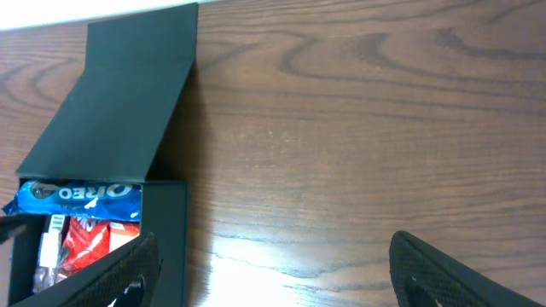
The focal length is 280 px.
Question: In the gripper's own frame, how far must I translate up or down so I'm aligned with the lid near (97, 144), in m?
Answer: 0.058 down

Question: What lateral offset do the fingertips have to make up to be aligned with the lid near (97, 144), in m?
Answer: 0.209 left

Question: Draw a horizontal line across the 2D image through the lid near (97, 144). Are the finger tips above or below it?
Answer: below

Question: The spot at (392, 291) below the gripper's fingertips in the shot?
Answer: yes

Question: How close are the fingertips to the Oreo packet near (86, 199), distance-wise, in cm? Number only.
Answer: 30.6

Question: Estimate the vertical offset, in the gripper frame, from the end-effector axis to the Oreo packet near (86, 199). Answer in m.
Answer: 0.110 down

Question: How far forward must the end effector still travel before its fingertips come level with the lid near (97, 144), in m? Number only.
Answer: 0.230

